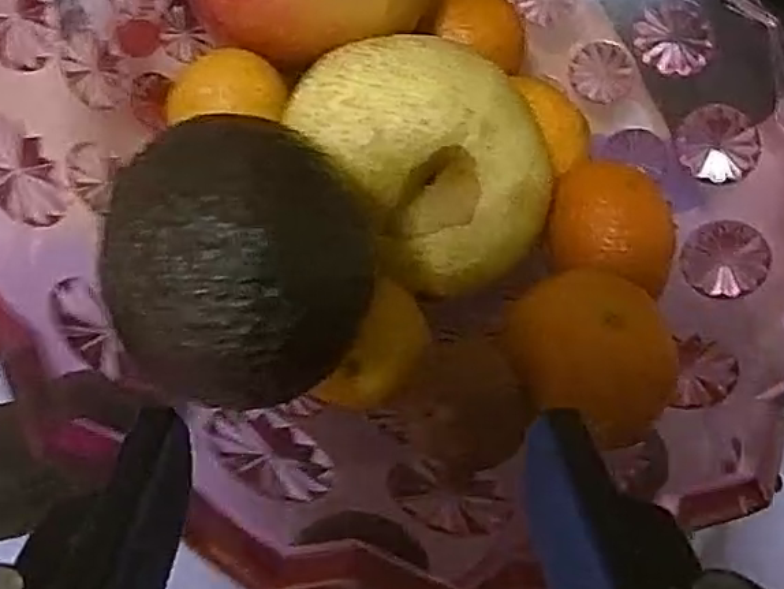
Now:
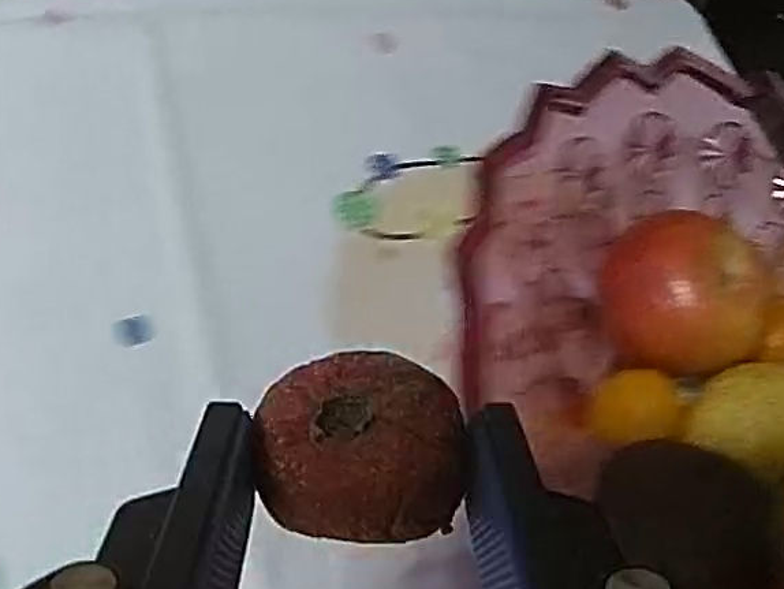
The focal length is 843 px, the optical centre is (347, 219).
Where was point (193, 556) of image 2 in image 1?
on the gripper
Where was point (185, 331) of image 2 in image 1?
out of view
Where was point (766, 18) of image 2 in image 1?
out of view
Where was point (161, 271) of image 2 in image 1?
out of view
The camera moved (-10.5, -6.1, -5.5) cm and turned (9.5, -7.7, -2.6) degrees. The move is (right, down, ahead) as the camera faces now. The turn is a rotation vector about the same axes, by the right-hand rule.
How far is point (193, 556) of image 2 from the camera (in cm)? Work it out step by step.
Match in image 1: it moves with the camera, so can't triangulate
Estimated depth ≈ 8.6 cm
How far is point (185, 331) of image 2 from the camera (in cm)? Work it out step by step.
Match in image 1: out of view, so can't triangulate
Estimated depth ≈ 28.7 cm
